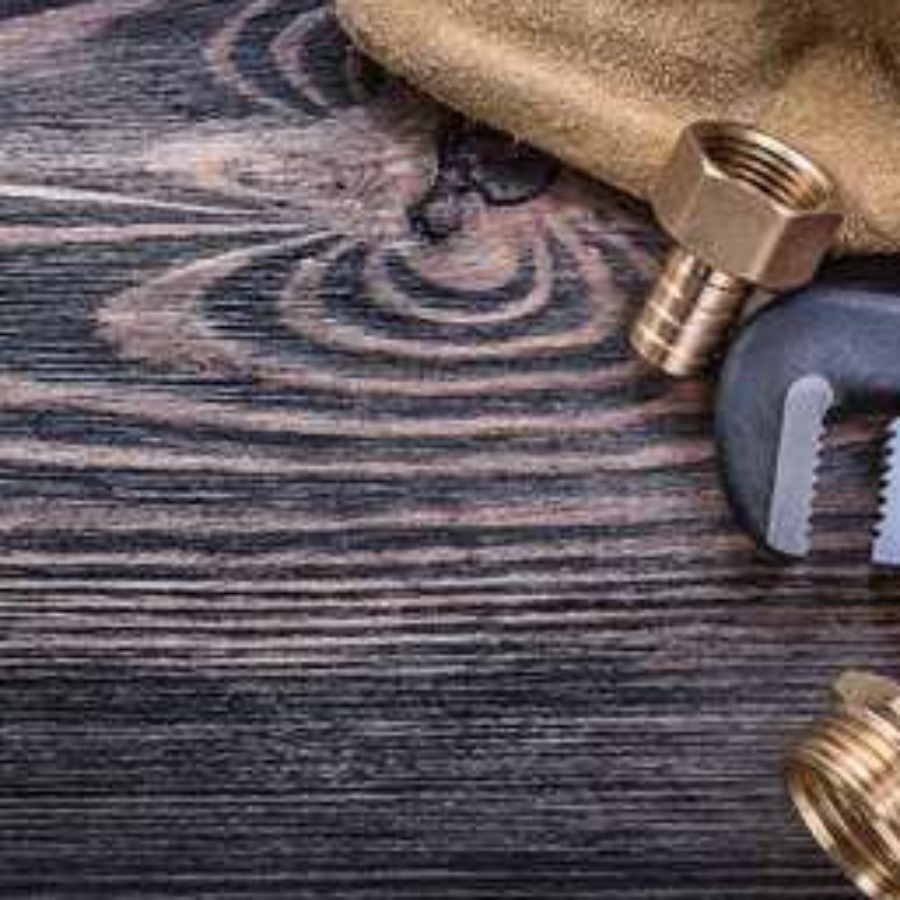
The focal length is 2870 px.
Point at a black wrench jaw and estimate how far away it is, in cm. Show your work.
Location: (807, 386)
Edge pixels: (733, 513), (887, 292)
Apparent span = sqrt((887 - 733)^2 + (513 - 292)^2) = 269 px
Actual span: about 4.1 cm
Depth = focal length * actual span / apparent span = 2870 * 4.1 / 269 = 43.7 cm
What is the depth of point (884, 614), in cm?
44.5
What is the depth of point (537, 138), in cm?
43.7
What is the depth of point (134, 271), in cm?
44.9
